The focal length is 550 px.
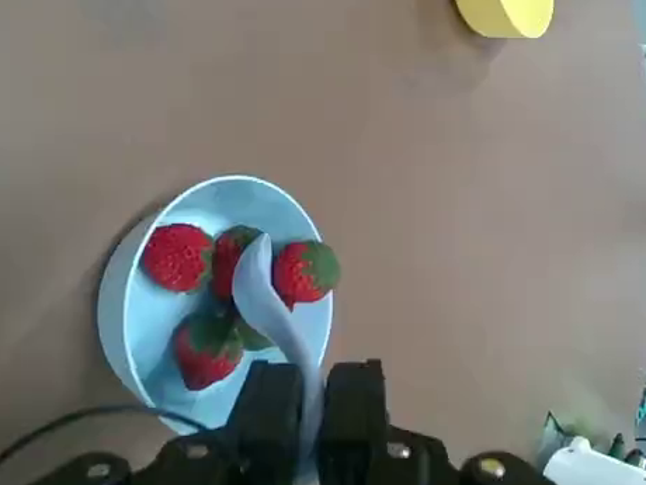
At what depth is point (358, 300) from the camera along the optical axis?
0.376 meters

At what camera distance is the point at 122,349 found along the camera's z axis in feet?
0.738

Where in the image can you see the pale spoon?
(270, 291)

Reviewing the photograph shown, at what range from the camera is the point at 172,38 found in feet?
0.895

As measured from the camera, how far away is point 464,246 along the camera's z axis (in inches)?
18.45

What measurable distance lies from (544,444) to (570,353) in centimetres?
11.5

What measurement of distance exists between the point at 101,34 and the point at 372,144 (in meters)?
0.192

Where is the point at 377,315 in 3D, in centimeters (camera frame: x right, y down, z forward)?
(3.9, 5.2, 39.0)

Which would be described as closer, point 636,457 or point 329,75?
point 329,75

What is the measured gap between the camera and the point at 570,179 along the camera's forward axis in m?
0.626

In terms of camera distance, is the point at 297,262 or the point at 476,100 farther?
the point at 476,100

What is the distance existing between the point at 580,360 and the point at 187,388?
557 millimetres

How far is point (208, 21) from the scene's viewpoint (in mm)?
287

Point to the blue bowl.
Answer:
(134, 319)

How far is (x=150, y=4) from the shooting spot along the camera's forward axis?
0.264 meters

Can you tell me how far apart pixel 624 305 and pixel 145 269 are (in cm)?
74.6

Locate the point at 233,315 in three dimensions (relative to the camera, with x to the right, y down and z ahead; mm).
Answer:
(-44, 36, 278)

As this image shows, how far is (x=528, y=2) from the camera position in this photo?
472 millimetres

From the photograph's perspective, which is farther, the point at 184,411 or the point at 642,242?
the point at 642,242
